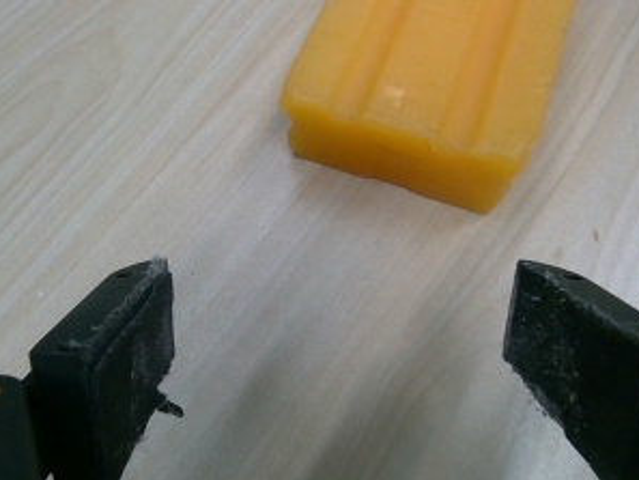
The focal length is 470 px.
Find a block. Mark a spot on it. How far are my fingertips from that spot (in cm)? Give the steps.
Where the fingertips would meet: at (339, 289), depth ≈ 11.4 cm
Block: at (429, 91), depth ≈ 12.9 cm
Forward = object depth - fingertip depth = 12.9 - 11.4 = 1.5 cm
Right of the fingertips ≈ 2.6 cm
Down from the fingertips ≈ -5.4 cm
Total distance = √(forward² + right² + down²) = √(1.5² + 2.6² + (-5.4)²) = 6.2 cm
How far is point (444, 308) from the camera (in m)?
0.138
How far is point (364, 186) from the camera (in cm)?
15.4
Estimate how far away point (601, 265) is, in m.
0.138
